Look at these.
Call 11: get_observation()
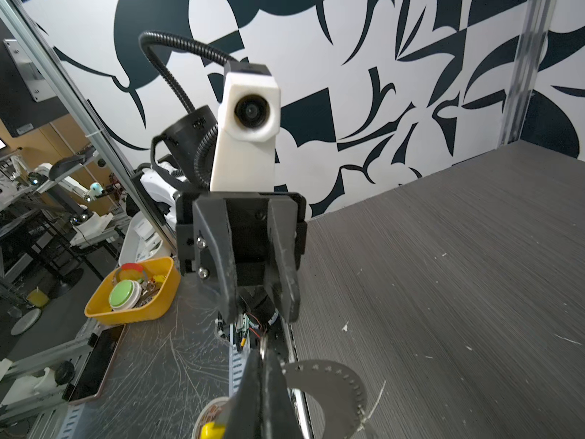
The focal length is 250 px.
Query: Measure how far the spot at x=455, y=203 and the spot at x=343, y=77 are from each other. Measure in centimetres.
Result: 38.4 cm
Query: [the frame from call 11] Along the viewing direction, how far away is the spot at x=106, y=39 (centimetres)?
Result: 46.4 cm
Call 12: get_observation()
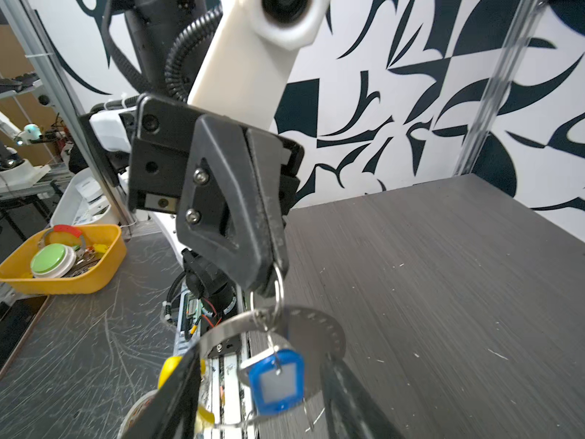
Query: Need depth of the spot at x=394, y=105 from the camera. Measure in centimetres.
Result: 68.6 cm
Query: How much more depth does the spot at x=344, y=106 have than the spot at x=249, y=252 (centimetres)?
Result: 56.5 cm
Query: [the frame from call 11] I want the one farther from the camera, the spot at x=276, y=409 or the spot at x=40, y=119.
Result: the spot at x=40, y=119
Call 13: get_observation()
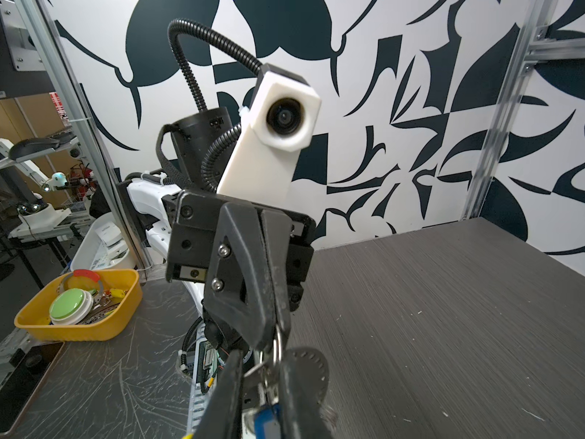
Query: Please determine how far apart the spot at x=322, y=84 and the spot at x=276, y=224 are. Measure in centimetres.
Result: 53.7 cm
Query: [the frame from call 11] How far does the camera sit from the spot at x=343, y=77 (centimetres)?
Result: 61.5 cm
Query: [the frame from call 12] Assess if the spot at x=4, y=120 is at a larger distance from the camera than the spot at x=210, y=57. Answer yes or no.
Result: yes
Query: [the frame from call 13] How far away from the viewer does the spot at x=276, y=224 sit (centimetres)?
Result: 14.7 cm
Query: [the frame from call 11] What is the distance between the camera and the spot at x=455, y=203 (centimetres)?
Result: 63.1 cm
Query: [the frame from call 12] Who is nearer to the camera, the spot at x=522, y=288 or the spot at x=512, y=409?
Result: the spot at x=512, y=409
